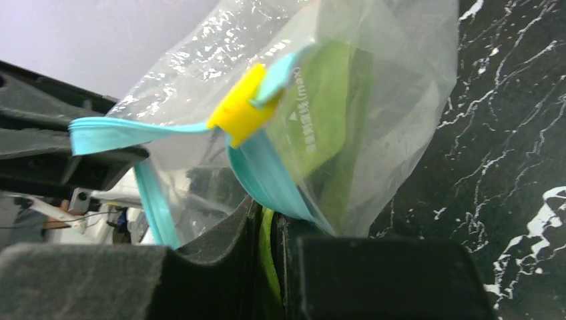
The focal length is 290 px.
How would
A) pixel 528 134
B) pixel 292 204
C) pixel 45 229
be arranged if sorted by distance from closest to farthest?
pixel 292 204 < pixel 528 134 < pixel 45 229

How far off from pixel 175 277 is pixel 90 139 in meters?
0.11

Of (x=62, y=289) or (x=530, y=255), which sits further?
(x=530, y=255)

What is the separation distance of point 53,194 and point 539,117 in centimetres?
39.7

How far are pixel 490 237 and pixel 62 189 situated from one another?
351 mm

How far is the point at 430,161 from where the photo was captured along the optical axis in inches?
13.04

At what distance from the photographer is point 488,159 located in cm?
28.8

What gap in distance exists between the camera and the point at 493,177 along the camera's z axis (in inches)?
11.07

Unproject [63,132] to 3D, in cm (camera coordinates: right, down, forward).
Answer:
(-10.4, -1.5, 13.6)

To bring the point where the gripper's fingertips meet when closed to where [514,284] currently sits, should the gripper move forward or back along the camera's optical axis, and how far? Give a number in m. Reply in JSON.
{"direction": "forward", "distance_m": 0.100}

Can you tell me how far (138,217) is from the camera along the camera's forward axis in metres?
0.97

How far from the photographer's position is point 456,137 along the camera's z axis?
1.035 ft

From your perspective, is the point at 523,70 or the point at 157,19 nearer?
the point at 523,70

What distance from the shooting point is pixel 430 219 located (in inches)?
12.37

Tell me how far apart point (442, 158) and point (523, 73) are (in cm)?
11.0

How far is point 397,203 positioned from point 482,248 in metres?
0.10

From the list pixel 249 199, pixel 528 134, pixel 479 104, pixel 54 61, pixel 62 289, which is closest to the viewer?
pixel 62 289

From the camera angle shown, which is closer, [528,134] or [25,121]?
[25,121]

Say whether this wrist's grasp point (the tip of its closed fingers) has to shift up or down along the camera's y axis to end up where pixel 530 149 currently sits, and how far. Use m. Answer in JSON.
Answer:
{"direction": "up", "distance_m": 0.030}

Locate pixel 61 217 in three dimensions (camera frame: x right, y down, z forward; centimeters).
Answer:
(-95.3, 23.5, 123.1)

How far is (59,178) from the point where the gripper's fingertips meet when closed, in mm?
125

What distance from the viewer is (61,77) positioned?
0.56 meters

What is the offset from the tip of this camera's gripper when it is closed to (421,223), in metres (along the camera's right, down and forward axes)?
(0.162, 0.050, 0.172)

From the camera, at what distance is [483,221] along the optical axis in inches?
10.91

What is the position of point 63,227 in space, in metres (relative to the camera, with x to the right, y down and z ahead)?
(-0.984, 0.289, 1.279)

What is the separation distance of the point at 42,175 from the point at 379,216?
330 mm

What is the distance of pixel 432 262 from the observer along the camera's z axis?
1.29 inches
